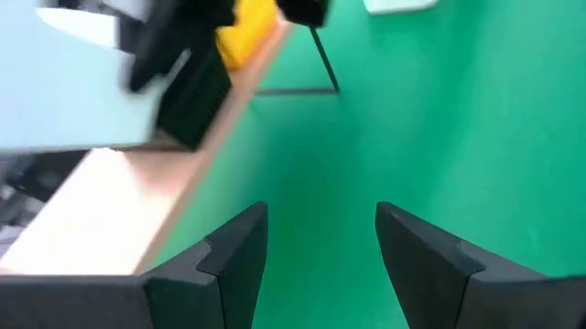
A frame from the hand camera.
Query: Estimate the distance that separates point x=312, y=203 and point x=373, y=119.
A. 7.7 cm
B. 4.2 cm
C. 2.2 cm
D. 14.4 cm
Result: D. 14.4 cm
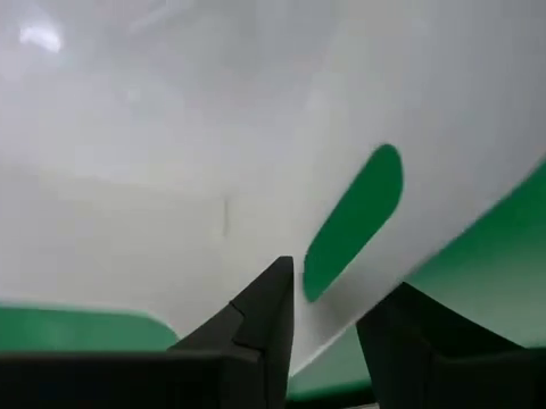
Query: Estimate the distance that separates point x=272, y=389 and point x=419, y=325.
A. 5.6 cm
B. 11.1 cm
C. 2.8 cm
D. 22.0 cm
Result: C. 2.8 cm
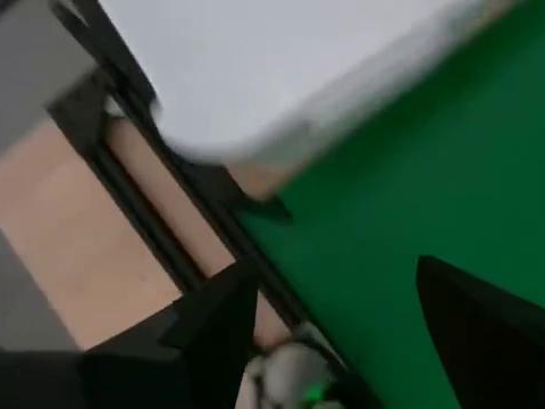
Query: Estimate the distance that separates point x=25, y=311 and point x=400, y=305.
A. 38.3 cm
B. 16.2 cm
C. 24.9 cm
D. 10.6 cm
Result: A. 38.3 cm
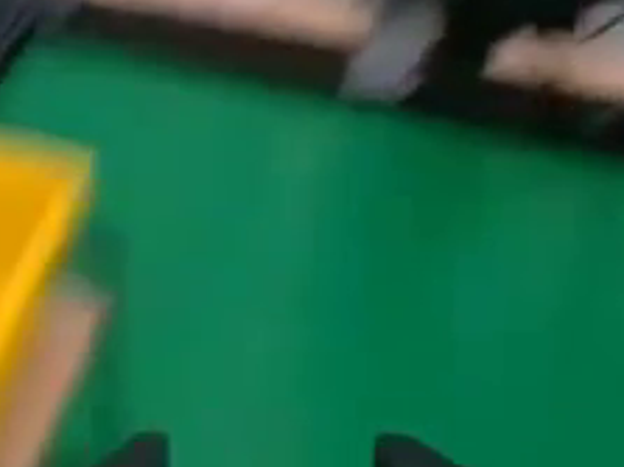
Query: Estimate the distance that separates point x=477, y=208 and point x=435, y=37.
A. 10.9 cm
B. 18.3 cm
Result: B. 18.3 cm
